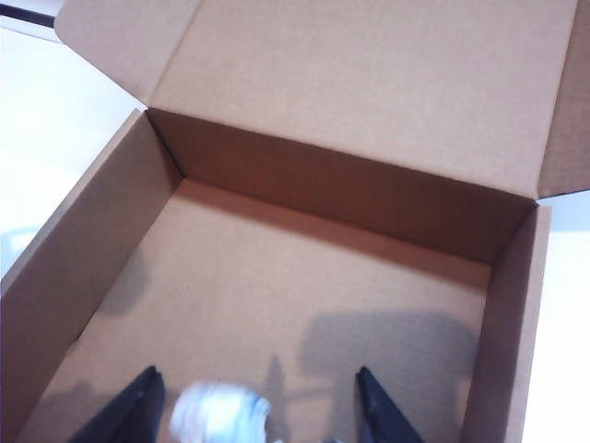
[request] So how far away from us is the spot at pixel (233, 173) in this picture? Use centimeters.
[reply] 24.4
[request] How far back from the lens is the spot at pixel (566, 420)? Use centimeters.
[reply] 18.3
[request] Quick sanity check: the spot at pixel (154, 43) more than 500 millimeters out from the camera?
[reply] no
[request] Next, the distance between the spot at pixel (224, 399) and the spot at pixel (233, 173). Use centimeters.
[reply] 12.1
